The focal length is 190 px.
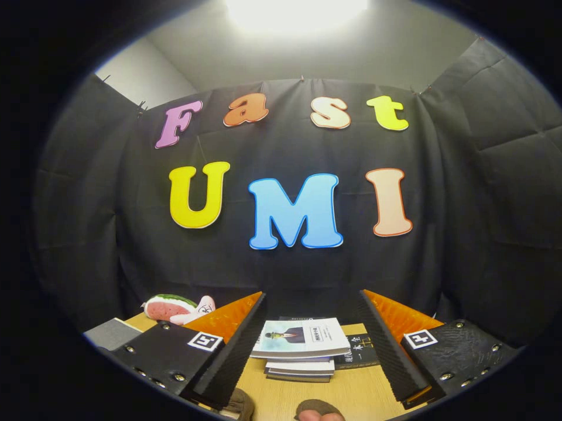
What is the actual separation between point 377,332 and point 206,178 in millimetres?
851

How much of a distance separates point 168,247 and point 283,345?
69.3 cm

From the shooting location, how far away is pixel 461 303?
421mm

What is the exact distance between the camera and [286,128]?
770 millimetres

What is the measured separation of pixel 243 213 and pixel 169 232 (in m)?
0.387

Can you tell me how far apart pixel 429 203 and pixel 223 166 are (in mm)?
915

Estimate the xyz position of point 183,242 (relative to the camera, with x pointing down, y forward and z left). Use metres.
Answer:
(0.152, 0.763, 0.437)

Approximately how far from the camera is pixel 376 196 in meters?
0.686

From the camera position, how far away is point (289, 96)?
2.602ft

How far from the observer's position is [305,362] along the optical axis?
323 mm

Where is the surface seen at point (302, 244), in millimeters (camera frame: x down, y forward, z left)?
(145, 698, -77)

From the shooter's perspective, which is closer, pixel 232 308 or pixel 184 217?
pixel 232 308

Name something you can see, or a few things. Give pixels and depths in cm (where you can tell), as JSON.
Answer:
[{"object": "books", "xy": [301, 348], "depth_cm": 32.6}, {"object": "tabletop", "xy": [339, 392]}]

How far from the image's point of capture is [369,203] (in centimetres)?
68.6

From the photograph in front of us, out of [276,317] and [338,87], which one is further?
[338,87]

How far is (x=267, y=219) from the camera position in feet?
2.380

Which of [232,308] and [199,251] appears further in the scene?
[199,251]

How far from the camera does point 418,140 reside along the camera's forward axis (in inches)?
27.01
